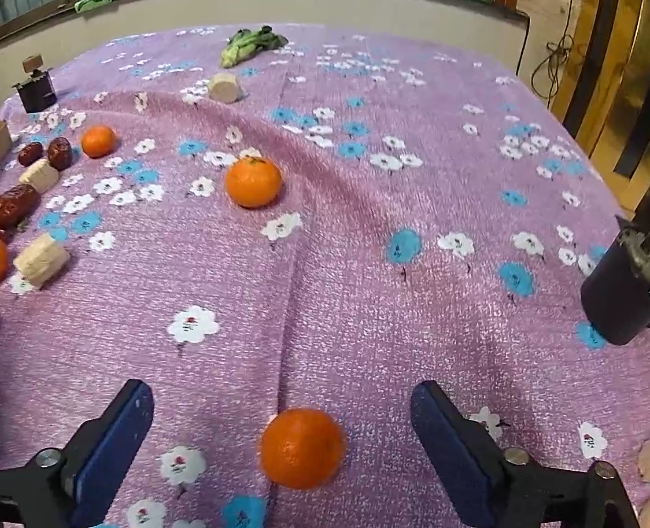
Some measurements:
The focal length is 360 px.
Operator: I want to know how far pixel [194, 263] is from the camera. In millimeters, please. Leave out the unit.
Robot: 195
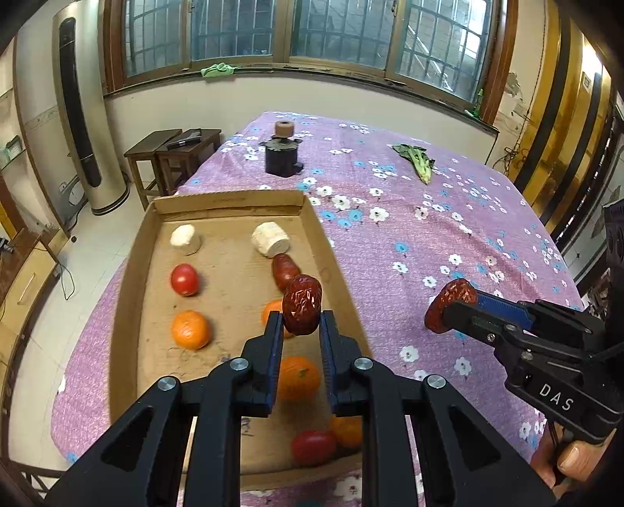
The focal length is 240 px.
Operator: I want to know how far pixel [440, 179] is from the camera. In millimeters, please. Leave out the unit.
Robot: 477
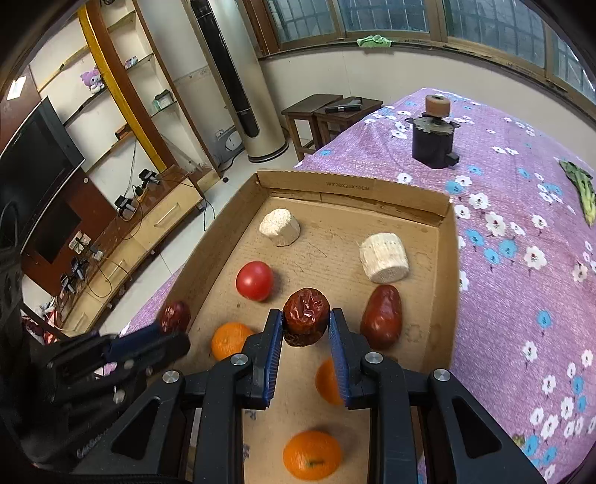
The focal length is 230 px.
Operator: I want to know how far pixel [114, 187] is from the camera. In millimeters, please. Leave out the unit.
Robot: 1286
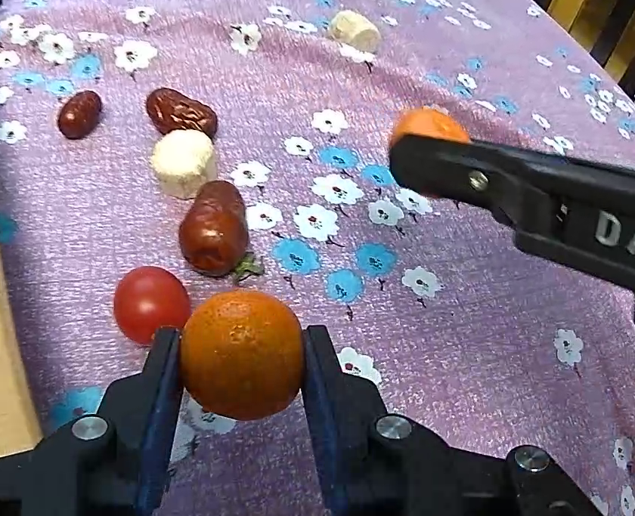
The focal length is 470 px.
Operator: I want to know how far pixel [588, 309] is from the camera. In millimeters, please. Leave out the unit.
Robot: 253
